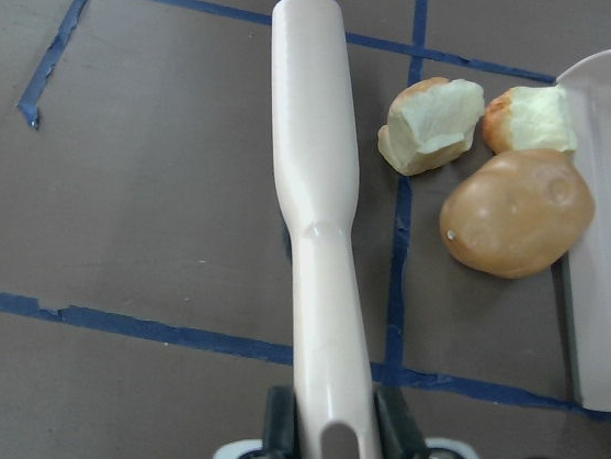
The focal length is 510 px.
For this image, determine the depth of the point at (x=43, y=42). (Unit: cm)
approx. 33.6 centimeters

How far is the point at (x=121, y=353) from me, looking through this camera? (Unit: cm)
approx. 25.6 centimeters

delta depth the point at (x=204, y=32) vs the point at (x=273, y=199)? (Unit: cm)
approx. 5.1 centimeters

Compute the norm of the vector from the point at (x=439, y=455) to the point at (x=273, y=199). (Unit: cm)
approx. 21.2 centimeters

